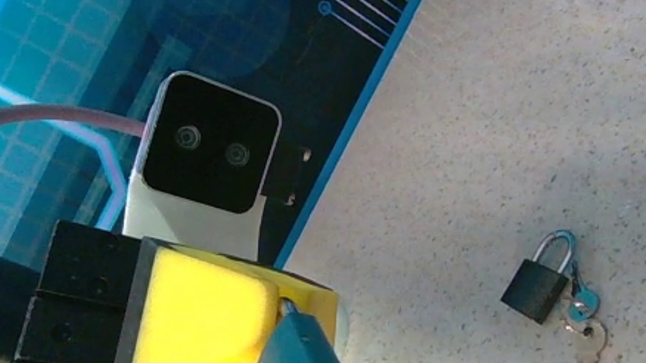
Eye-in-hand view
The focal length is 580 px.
**Question:** Tell me how long the small black padlock is, end to end. Give it in millimetres. Number only.
**Answer:** 50

**Question:** depth of the silver key
Give it in millimetres. Number only.
**Answer:** 272

**Question:** How far apart, point to point, are the silver key @ [590, 334] and the small black padlock @ [537, 285] in millimetres? Number only.
**Answer:** 40

